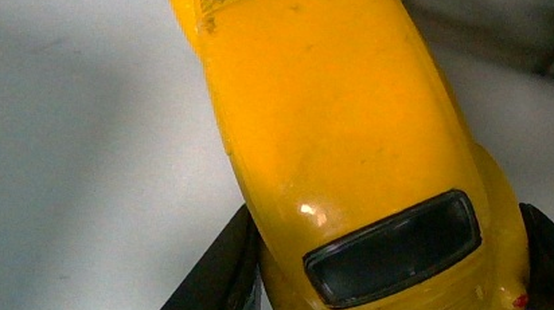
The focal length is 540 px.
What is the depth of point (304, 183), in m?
0.074
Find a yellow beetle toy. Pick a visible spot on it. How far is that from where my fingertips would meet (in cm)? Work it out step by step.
Where the fingertips would meet: at (378, 210), depth ≈ 10.2 cm
Yellow beetle toy: at (332, 145), depth ≈ 7.5 cm
Ahead = object depth − fingertip depth = 7.5 − 10.2 = -2.7 cm
Right of the fingertips ≈ -0.9 cm
Down from the fingertips ≈ -1.5 cm
Distance = √(ahead² + right² + down²) = √((-2.7)² + (-0.9)² + (-1.5)²) = 3.2 cm
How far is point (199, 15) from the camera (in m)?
0.085
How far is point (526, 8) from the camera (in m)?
0.103
